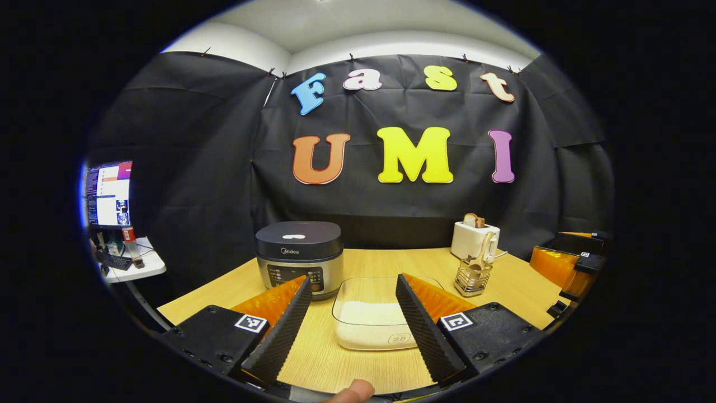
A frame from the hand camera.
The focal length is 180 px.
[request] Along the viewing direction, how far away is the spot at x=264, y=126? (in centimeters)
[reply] Depth: 88 centimeters.
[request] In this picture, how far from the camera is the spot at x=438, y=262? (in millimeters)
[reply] 590 millimeters, roughly.
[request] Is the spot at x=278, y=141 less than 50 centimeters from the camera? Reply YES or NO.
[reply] NO
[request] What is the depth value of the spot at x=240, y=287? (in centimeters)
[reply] It's 36 centimeters away.
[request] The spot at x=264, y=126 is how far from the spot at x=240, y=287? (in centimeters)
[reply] Roughly 98 centimeters.
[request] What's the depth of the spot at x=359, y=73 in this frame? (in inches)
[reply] Roughly 30 inches.
